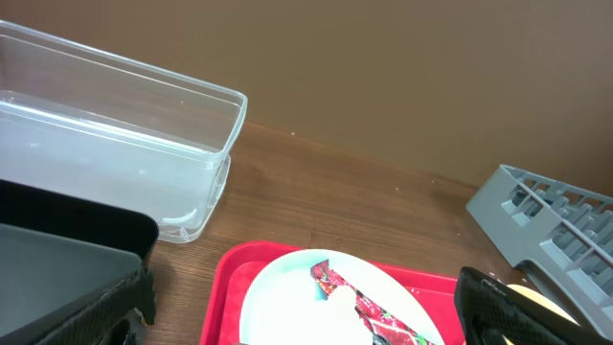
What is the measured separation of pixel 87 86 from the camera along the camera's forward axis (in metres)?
0.406

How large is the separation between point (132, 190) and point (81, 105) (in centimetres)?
21.5

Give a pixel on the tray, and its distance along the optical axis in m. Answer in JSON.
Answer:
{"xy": [57, 250], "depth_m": 0.255}

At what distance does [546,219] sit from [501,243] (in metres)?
0.079

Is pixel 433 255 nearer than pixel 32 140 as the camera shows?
No

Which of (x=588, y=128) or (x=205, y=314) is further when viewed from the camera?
(x=588, y=128)

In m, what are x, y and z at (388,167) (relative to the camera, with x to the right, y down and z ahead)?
(0.165, -0.013, 0.630)

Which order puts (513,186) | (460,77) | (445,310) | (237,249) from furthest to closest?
(460,77) → (513,186) → (445,310) → (237,249)

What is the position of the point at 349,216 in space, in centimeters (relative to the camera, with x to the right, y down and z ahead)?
(6.0, 6.0, 44.0)

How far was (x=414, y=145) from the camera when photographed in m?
0.639

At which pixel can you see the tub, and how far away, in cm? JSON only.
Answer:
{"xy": [116, 144], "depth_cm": 25.6}

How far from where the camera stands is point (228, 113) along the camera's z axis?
0.420 m

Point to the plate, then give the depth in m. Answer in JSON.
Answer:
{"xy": [288, 297], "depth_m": 0.278}

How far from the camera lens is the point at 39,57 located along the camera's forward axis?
384 mm

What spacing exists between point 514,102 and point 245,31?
521 millimetres

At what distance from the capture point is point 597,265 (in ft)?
1.232

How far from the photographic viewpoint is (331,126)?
2.014 ft

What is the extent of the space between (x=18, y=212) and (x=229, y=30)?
392 mm

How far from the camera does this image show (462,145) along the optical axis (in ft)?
2.106

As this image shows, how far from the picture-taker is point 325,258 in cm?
32.7
